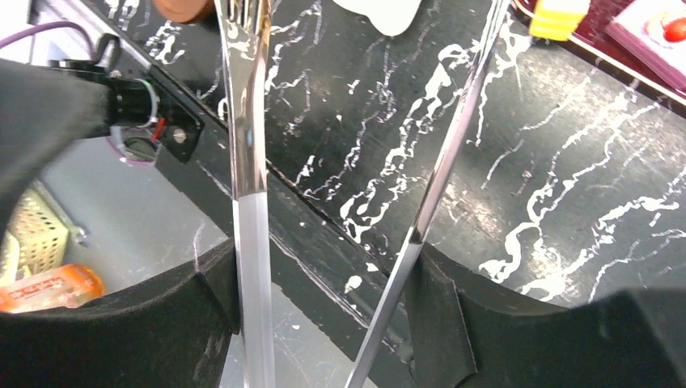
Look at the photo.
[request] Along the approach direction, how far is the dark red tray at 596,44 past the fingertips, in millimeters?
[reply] 160 millimeters
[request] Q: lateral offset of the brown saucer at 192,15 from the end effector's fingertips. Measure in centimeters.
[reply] left: 15.7 centimeters
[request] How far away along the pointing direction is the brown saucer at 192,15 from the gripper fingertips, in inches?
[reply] 12.8 inches
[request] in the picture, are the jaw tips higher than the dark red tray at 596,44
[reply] no
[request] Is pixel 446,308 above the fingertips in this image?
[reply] no
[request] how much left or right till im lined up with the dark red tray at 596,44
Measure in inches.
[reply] right: 7.6 inches
